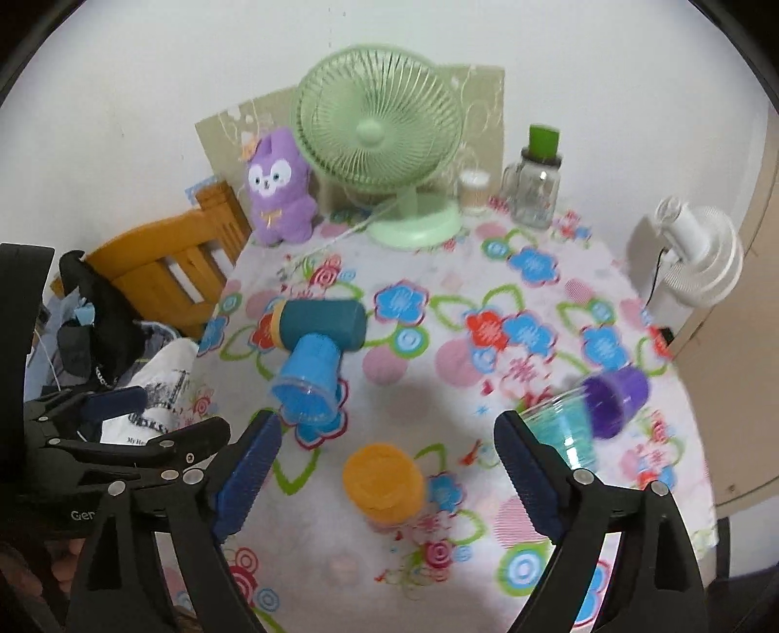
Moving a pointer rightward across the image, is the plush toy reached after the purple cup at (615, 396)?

no

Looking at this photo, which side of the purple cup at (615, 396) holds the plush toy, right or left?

left

